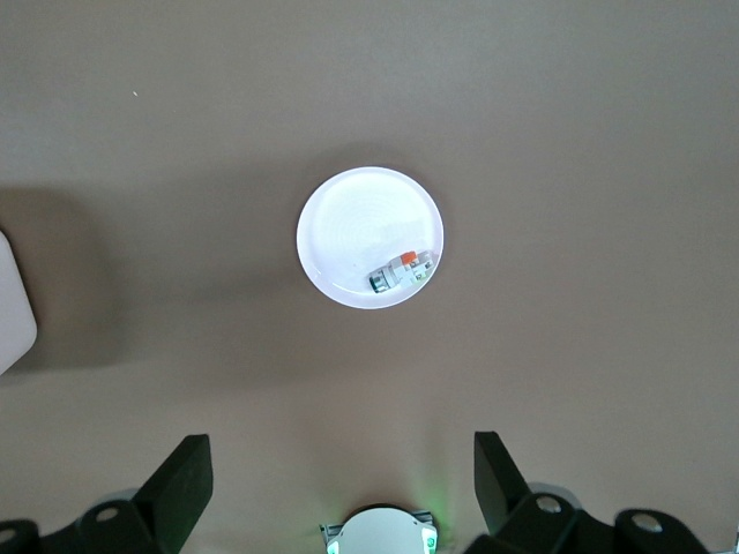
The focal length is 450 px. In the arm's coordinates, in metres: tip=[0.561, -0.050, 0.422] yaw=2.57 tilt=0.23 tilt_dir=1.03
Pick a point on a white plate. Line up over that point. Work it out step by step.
White plate: at (367, 216)
Where the gripper would land: (357, 212)
Error right in the picture: about 0.013 m
Error up in the picture: about -0.006 m
Picture right, in the arm's axes = (cos(yaw), sin(yaw)) = (cos(2.57), sin(2.57)) = (-0.841, 0.541)
Picture up, in the arm's axes = (-sin(yaw), cos(yaw)) = (-0.541, -0.841)
Move = error right * picture right + error up * picture up = 0.013 * (-0.841, 0.541) + (-0.006) * (-0.541, -0.841) = (-0.008, 0.012) m
New position = tip + move = (0.561, -0.050) + (-0.008, 0.012) = (0.553, -0.038) m
Distance to move = sqrt((-0.008)^2 + 0.012^2) = 0.014 m
Lined up before moving (within 0.02 m)? 0.014 < 0.02, so yes
